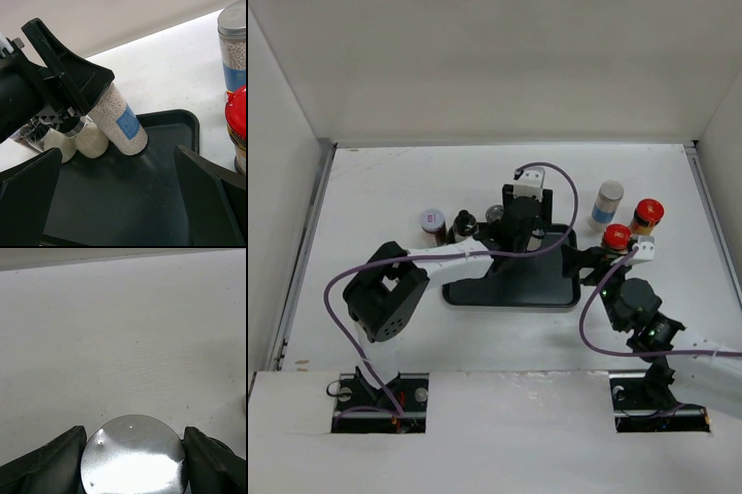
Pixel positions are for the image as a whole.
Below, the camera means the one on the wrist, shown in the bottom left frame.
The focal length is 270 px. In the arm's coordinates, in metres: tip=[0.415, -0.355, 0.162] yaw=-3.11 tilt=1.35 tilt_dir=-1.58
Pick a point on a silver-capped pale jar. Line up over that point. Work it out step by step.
Silver-capped pale jar: pixel (133, 471)
Going straight down, the gripper lands at: (134, 432)
Offset right in the image ≈ -0.001 m
Offset up in the image ≈ -0.022 m
Image right, in the arm's axes = (cos(yaw), sin(yaw)) = (cos(-3.11), sin(-3.11)) = (-1.000, -0.032)
Image up, in the arm's axes = (-sin(yaw), cos(yaw)) = (0.032, -1.000)
Move = offset right × image right + offset up × image up = -0.001 × (-1.000, -0.032) + (-0.022) × (0.032, -1.000) = (0.000, 0.022) m
Target = tip + move = (0.415, -0.355) + (0.000, 0.022) = (0.415, -0.333) m
Length of the move = √(0.000² + 0.022²) = 0.022 m
Lined up before moving (within 0.02 m)? 0.022 ≥ 0.02, so no
